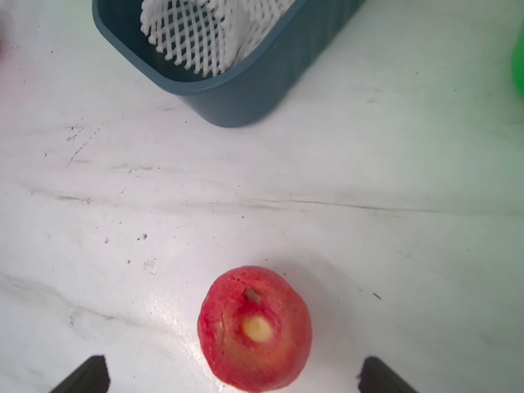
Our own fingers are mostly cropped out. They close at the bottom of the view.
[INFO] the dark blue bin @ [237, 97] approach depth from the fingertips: 11.8 cm.
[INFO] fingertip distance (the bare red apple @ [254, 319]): 2.8 cm.
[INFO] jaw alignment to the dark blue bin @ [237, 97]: 0.1 cm right, 7.7 cm up.
